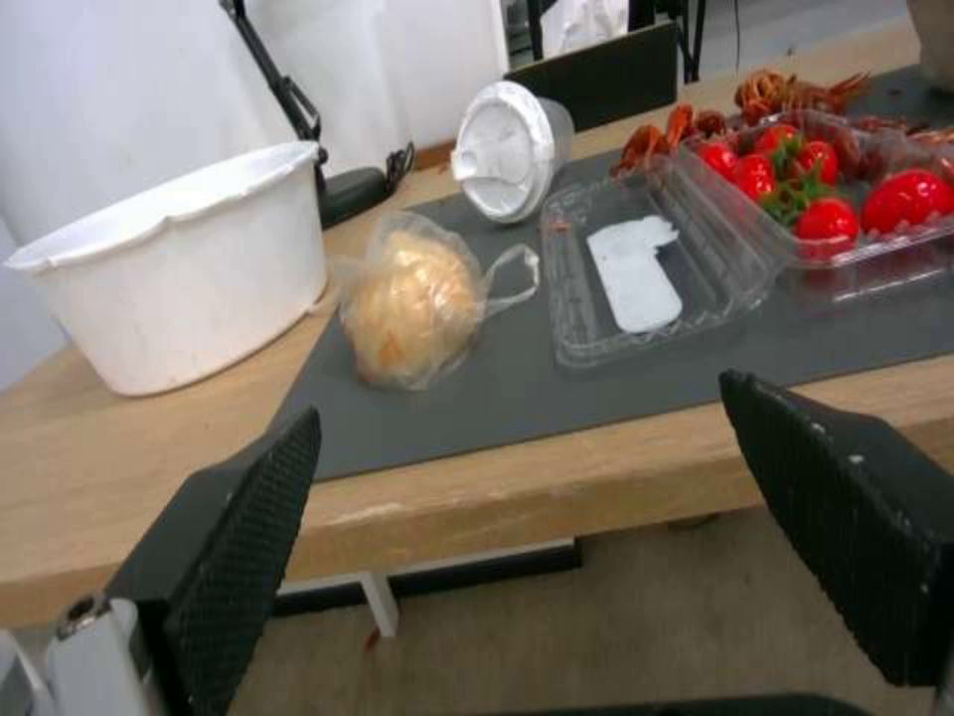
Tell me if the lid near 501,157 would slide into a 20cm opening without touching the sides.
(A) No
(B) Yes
B
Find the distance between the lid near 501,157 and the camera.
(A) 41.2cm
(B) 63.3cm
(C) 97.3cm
A
